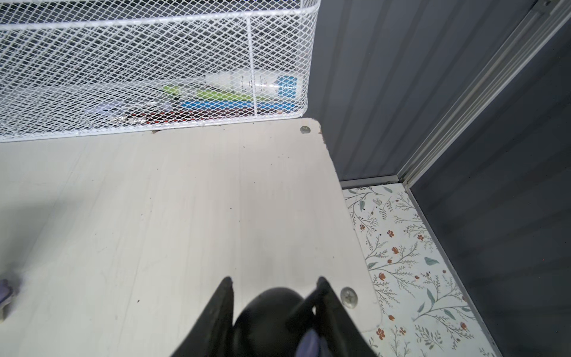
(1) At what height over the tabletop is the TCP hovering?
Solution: 5.7 cm
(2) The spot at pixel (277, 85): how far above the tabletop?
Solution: 2.3 cm
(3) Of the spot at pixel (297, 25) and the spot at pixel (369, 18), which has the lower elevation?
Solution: the spot at pixel (369, 18)
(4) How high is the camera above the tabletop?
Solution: 16.3 cm
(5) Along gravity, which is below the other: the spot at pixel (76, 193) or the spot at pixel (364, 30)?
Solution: the spot at pixel (76, 193)
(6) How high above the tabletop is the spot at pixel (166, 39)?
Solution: 8.6 cm
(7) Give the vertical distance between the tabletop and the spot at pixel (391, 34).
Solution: 2.4 cm
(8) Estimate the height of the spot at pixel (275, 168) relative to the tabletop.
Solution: 0.0 cm
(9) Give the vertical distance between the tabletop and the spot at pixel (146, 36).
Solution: 8.8 cm
